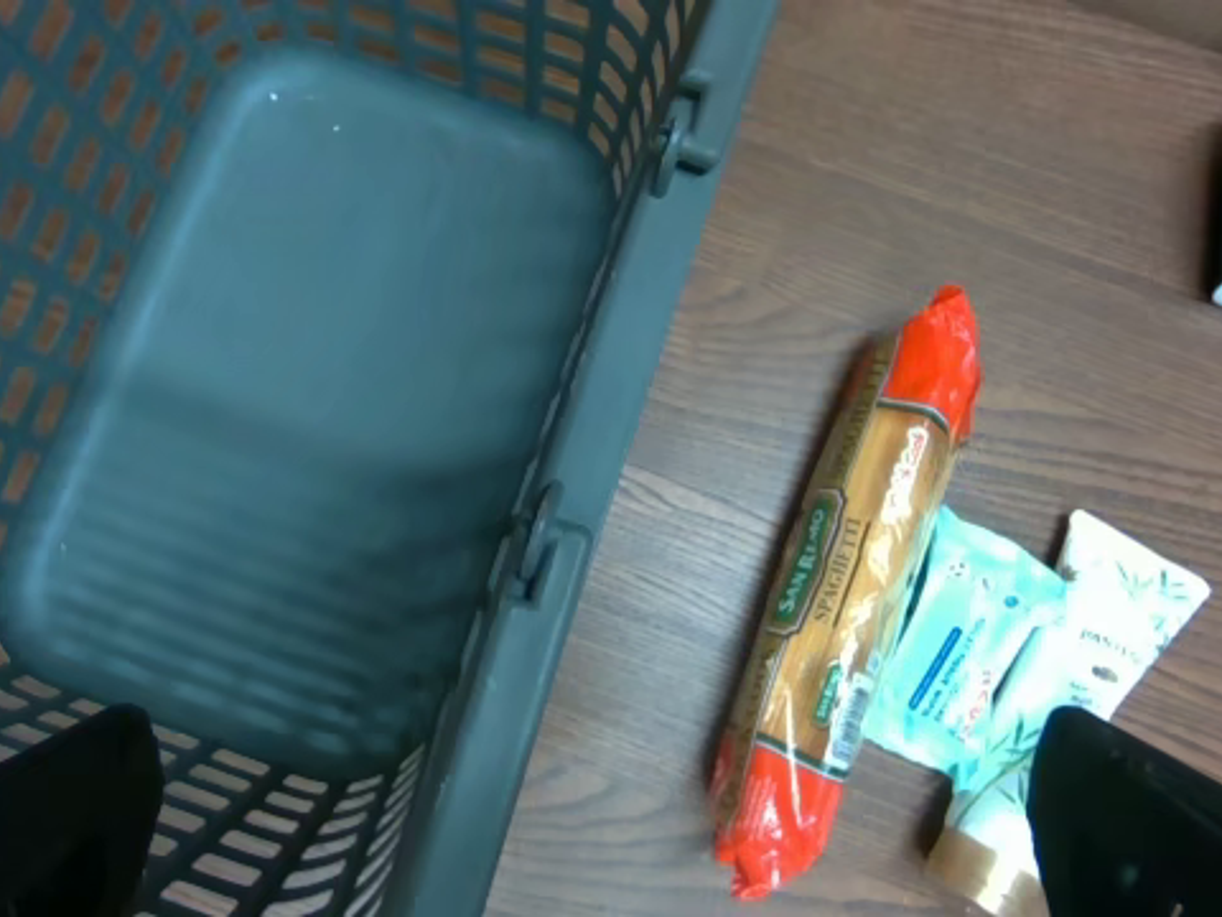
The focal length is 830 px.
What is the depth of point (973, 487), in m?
0.467
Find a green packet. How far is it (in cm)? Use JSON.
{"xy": [989, 594], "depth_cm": 42.4}
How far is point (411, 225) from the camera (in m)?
0.450
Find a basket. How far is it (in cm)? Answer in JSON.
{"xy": [230, 263], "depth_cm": 44.3}
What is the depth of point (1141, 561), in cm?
44.3
